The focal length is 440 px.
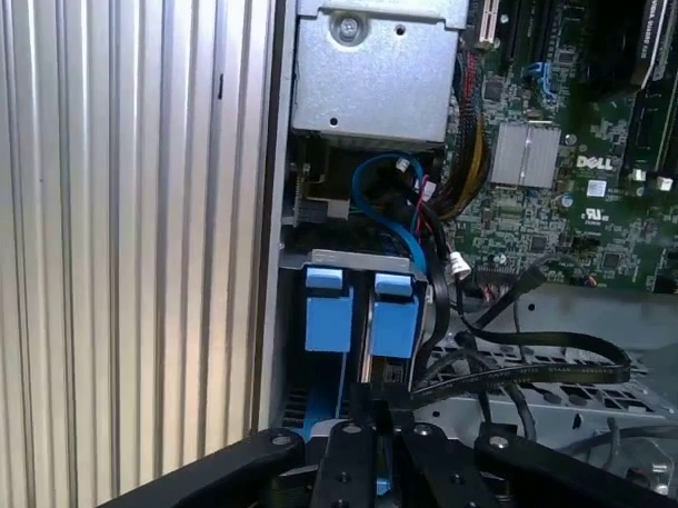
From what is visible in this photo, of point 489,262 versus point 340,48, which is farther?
point 489,262

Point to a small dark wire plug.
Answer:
[386,375]

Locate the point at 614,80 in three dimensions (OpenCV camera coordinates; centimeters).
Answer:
(16.0, -10.1, 25.5)

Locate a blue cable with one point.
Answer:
(358, 186)

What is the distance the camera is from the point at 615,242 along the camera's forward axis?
0.33 m

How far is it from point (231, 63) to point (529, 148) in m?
0.23

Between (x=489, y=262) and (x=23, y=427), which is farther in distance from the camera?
(x=23, y=427)

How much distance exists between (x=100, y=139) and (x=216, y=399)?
233 millimetres

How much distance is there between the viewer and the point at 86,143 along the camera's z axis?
1.126 feet

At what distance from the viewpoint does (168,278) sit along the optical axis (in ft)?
1.18

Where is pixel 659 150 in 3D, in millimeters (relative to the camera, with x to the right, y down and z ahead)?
(209, -67, 284)

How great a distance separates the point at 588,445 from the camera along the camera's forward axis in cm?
25.7

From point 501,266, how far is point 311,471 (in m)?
0.26

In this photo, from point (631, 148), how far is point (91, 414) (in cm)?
48.3

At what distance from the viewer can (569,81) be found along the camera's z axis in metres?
0.31

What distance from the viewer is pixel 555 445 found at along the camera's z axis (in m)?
0.27

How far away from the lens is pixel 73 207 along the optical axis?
1.149 feet

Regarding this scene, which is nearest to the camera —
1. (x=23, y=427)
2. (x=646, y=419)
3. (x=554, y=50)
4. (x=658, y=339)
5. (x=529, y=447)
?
(x=529, y=447)

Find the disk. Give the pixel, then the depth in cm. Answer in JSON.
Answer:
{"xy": [394, 322], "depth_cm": 20.1}

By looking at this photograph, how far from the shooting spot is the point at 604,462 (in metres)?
0.26
